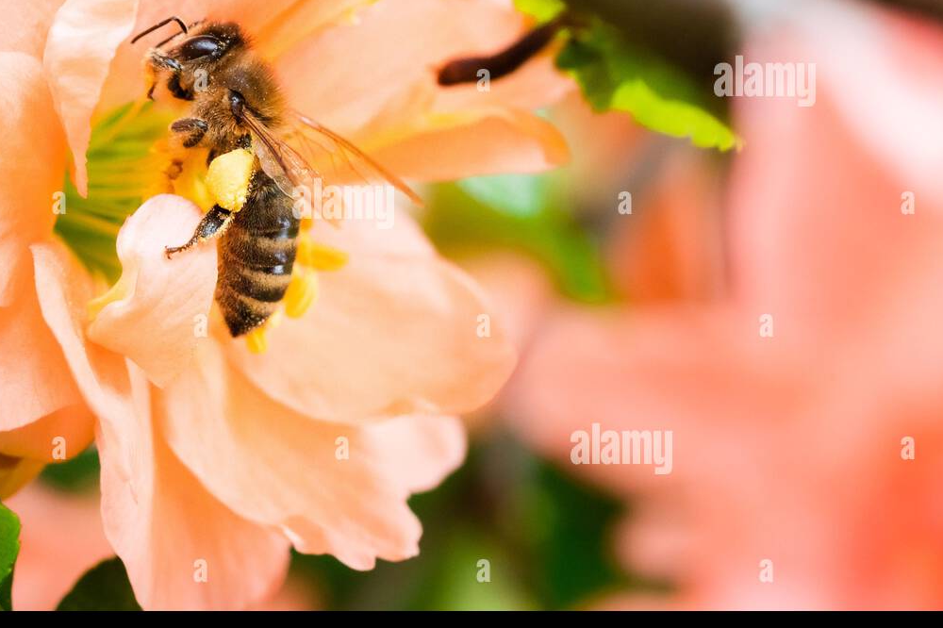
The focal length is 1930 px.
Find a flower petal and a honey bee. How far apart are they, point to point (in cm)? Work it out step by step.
Flower petal: at (154, 478), depth ≈ 7.8 cm
Honey bee: at (266, 139), depth ≈ 8.7 cm
Difference in the image plane ≈ 1.5 cm
Depth difference = 8.7 - 7.8 = 0.9 cm
Straight-line distance = √(difference in the image plane² + depth difference²) = √(1.5² + 0.9²) = 1.7 cm
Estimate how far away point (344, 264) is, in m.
0.089
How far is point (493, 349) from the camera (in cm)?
8.6
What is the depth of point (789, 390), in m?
0.098
